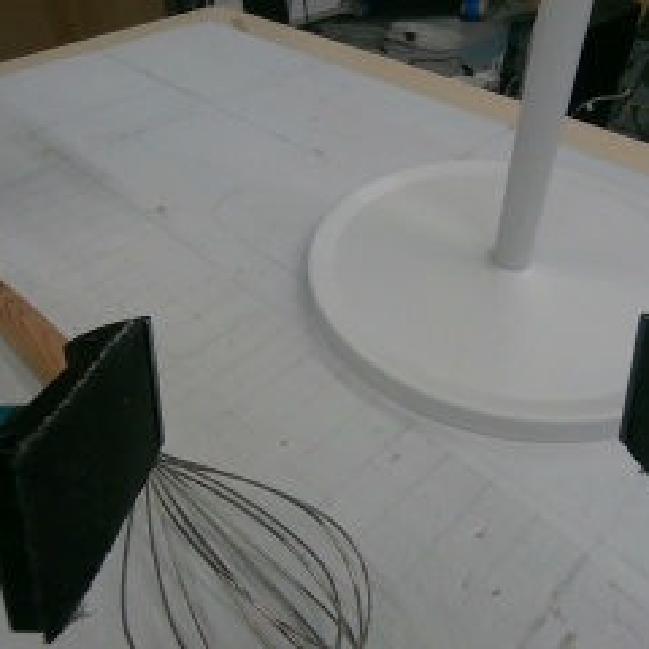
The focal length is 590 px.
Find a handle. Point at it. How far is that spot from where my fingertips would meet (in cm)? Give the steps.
Where the fingertips would meet: pixel (375, 358), depth ≈ 11.2 cm
Handle: pixel (25, 328), depth ≈ 25.7 cm
Ahead = object depth - fingertip depth = 25.7 - 11.2 = 14.5 cm
Right of the fingertips ≈ -14.2 cm
Down from the fingertips ≈ -0.4 cm
Straight-line distance = √(ahead² + right² + down²) = √(14.5² + (-14.2)² + (-0.4)²) = 20.3 cm
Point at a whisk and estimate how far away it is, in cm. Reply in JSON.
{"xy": [255, 561], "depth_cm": 19.9}
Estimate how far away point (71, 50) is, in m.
0.610
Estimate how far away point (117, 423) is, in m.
0.083
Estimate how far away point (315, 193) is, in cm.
37.2
